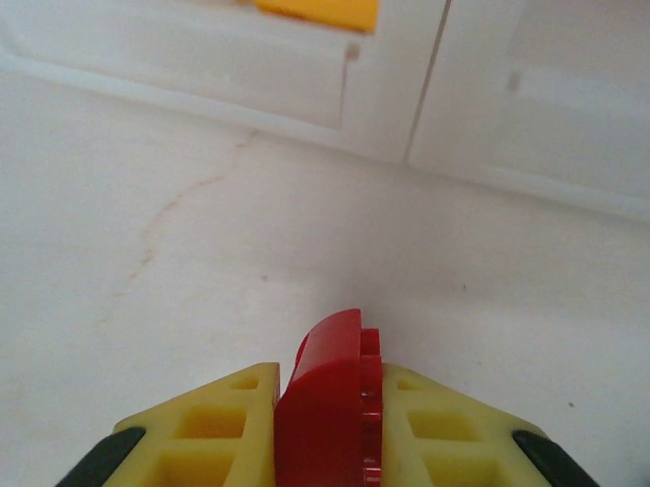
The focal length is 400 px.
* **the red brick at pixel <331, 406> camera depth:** 7 cm.
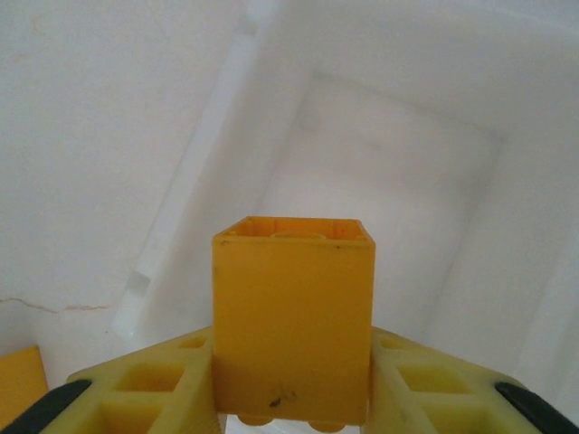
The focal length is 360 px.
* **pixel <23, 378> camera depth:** 19 cm.
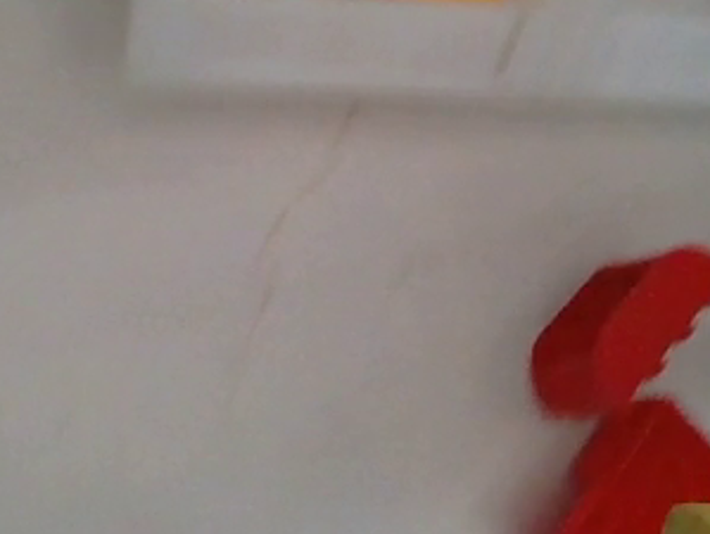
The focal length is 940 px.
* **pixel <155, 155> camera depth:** 25 cm.
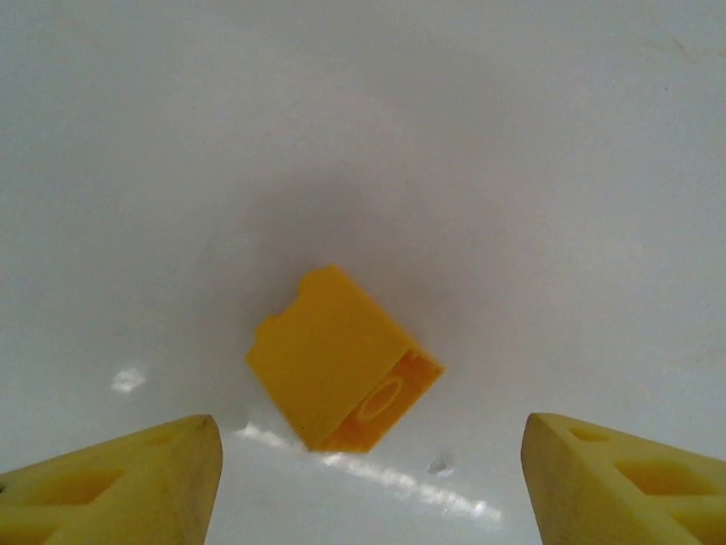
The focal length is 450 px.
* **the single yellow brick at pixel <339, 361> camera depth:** 9 cm.
